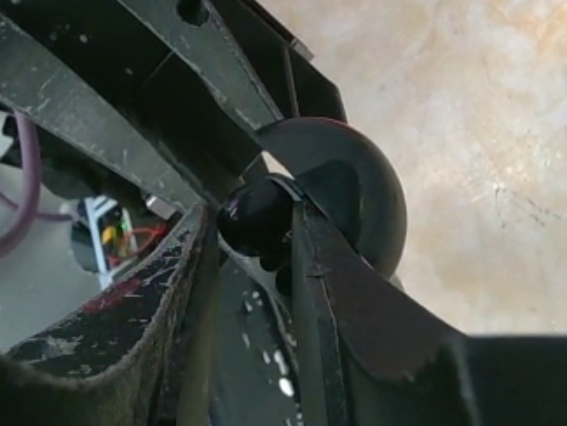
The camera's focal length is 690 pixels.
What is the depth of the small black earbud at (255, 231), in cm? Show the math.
Actual span ≈ 1.6 cm
Opposite edges: (237, 251), (290, 197)
Span in pixels = √((290 - 237)² + (251 - 197)²) = 76 px
Depth = focal length · actual span / span in pixels = 690 · 1.6 / 76 = 14.5 cm
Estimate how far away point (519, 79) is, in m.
0.411
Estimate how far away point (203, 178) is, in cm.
19.5
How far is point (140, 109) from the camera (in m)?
0.214
